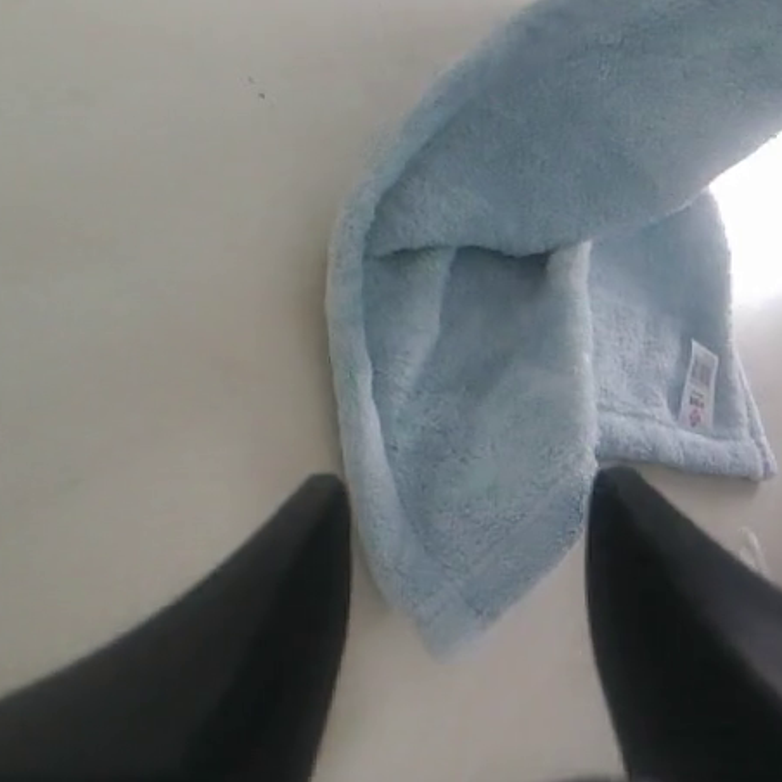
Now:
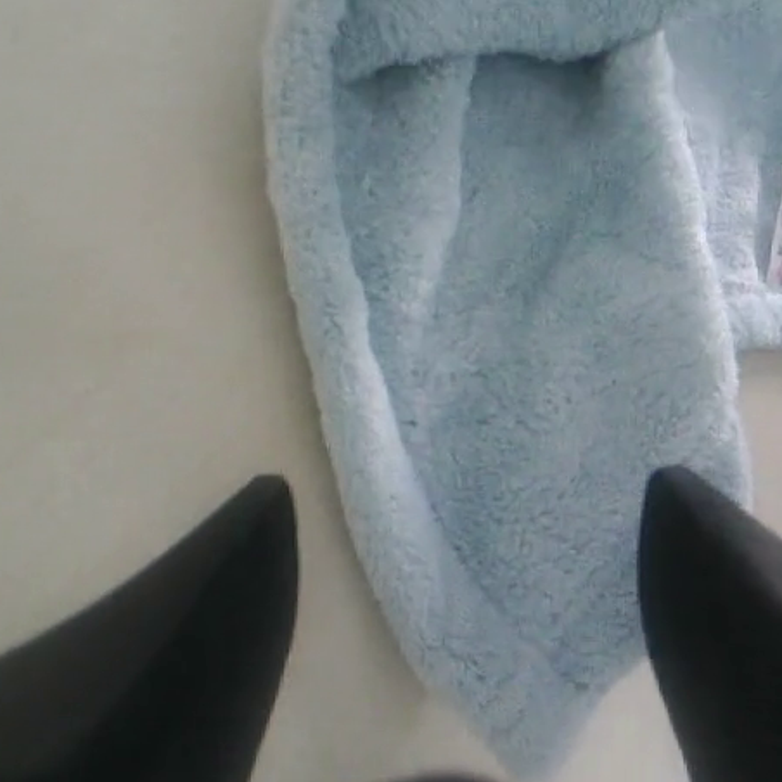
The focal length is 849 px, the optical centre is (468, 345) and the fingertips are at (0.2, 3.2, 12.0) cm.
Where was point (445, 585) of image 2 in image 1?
[401, 537]
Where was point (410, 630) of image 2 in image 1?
[376, 557]
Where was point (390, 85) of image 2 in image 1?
[403, 261]
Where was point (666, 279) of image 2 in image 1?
[560, 381]
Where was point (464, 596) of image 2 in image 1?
[412, 546]
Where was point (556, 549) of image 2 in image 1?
[472, 527]
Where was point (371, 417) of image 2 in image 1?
[367, 432]
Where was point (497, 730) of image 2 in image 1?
[422, 621]
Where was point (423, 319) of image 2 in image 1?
[407, 389]
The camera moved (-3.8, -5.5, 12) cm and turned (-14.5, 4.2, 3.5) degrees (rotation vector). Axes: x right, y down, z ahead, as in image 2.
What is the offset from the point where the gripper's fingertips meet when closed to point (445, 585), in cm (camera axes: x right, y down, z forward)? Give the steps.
Same point in image 1: (401, 537)
Lens distortion: small
With the camera's turn undone = (401, 537) rotated by (14.5, -4.2, -3.5) degrees = (345, 325)
Shift in y = 325 − 585 = -260 px
Pixels from centre = 325 − 345 = -20 px
Depth = (focal length × move down − pixels from centre × move ahead) / shift = (849 × (-5.5) − (-20) × 12) / (-260) = (-4669.5 − (-240)) / (-260) = -4429.5 / (-260) = 17.0 cm
Right of the camera = (x − centre x) × depth / focal length = (445 − 468) × 17.0 / 849 = -0.5 cm
Down from the camera = (y − centre y) × depth / focal length = (585 − 345) × 17.0 / 849 = 4.8 cm
From the fingertips = (right, down, depth) − fingertips = (-0.5, 4.8, 17.0) − (0.2, 3.2, 12.0) = (-0.7, 1.6, 5.0) cm
Between the fingers? no
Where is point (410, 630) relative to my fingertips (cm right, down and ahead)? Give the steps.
Same point in image 1: (376, 557)
Lens distortion: small
With the camera's turn undone = (376, 557) rotated by (14.5, -4.2, -3.5) degrees = (322, 346)
Shift in y = 346 − 630 = -284 px
Pixels from centre = 346 − 345 = 1 px
Depth = (focal length × move down − pixels from centre × move ahead) / shift = (849 × (-5.5) − 1 × 12) / (-284) = (-4669.5 − 12) / (-284) = -4681.5 / (-284) = 16.5 cm
Right of the camera = (x − centre x) × depth / focal length = (410 − 468) × 16.5 / 849 = -1.1 cm
Down from the camera = (y − centre y) × depth / focal length = (630 − 345) × 16.5 / 849 = 5.5 cm
From the fingertips = (right, down, depth) − fingertips = (-1.1, 5.5, 16.5) − (0.2, 3.2, 12.0) = (-1.3, 2.3, 4.5) cm
Between the fingers? no
